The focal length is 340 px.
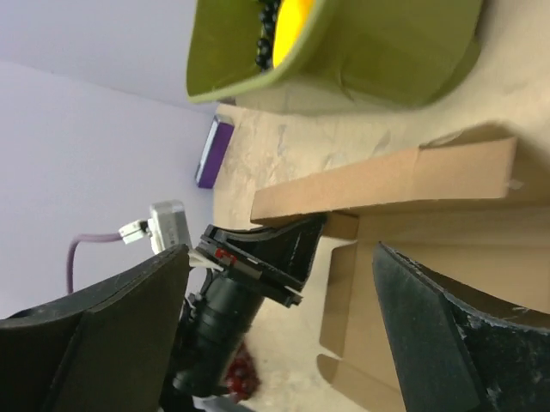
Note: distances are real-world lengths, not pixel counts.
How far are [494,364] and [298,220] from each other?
27.0 centimetres

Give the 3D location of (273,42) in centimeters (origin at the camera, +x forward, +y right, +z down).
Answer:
(49.5, -1.2, -24.9)

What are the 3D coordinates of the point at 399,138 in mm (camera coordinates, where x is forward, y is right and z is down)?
(346, 120, -75)

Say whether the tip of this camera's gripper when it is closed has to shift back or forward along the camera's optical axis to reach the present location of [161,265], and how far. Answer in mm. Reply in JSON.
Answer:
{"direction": "back", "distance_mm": 31}

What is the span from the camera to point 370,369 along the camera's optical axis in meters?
0.346

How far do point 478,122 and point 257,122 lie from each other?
18.13 inches

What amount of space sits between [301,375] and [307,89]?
36.5 centimetres

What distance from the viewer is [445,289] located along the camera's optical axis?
0.302ft

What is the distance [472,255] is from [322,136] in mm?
259

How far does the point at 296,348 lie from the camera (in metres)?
0.470

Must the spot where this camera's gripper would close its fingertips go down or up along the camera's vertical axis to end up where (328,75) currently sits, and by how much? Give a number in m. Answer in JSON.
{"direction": "up", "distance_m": 0.116}

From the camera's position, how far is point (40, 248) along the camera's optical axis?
0.673 m

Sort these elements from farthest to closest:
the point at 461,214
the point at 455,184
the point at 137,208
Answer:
the point at 137,208, the point at 461,214, the point at 455,184

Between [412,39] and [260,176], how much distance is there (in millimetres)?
418

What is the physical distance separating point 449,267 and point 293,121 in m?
0.344

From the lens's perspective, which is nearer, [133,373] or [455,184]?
[133,373]

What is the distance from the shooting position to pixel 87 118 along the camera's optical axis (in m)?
0.787

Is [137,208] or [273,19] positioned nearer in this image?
[273,19]

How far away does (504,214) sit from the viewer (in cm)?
24.9

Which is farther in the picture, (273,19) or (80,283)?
(80,283)

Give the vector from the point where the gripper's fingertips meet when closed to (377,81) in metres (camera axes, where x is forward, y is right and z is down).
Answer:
(0.109, 0.075, -0.118)

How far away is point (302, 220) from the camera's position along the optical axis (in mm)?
336

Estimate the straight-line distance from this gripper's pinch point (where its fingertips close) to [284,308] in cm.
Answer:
38.0

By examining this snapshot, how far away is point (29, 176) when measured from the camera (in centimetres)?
69.7

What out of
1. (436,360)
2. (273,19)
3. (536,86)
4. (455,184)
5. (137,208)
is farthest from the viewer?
(137,208)

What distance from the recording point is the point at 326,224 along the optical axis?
1.202ft

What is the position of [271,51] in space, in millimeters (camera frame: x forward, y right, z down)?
(494, -15, -234)
